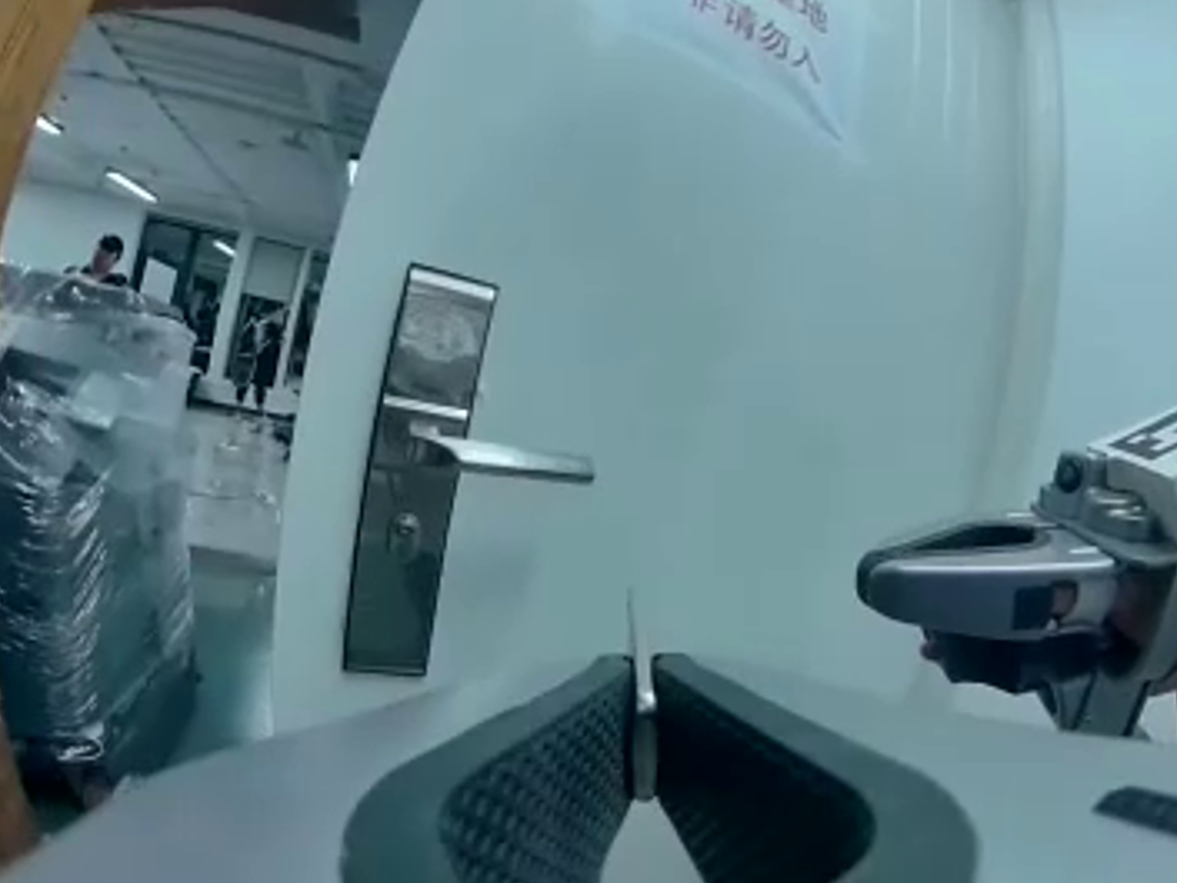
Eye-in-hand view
Grasp planning: width of the lock plate in centimetres? Round it. Answer: 7 centimetres
Where along the depth axis is the handle, counting from the camera in centimetres? Round it. Answer: 34 centimetres
Say which is more distant from the camera: the key or the lock plate. Answer: The lock plate
